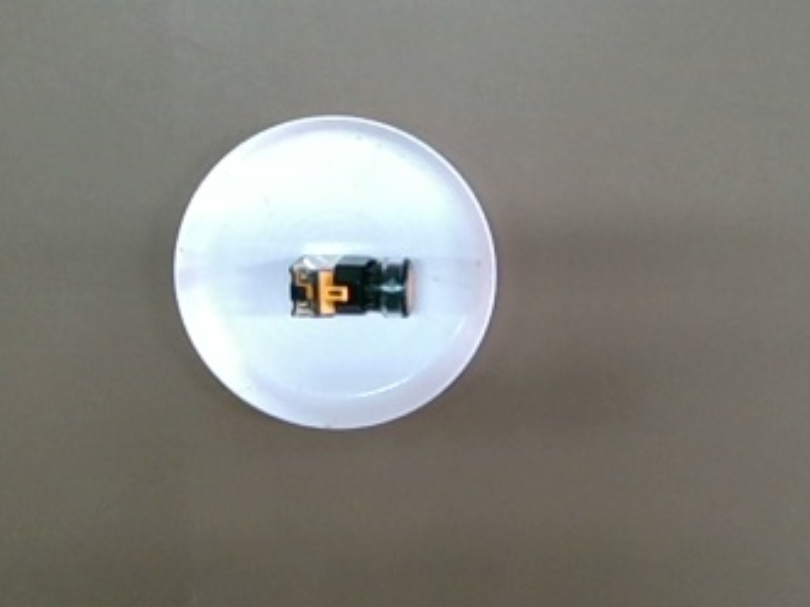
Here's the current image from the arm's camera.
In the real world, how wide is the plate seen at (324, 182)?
roughly 18.6 cm
